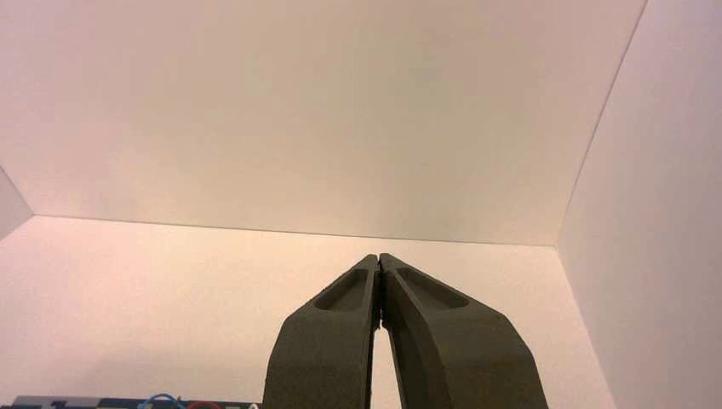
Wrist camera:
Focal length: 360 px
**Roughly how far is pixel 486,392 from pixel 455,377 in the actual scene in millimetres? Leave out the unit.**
7

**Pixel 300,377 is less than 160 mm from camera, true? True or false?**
true

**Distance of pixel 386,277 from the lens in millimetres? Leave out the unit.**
122

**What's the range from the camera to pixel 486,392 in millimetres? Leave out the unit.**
69

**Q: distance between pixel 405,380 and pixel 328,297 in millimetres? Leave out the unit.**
36

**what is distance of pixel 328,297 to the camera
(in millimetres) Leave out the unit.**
97

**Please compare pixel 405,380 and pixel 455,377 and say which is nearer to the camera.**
pixel 455,377

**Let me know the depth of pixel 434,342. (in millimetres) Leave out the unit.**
73

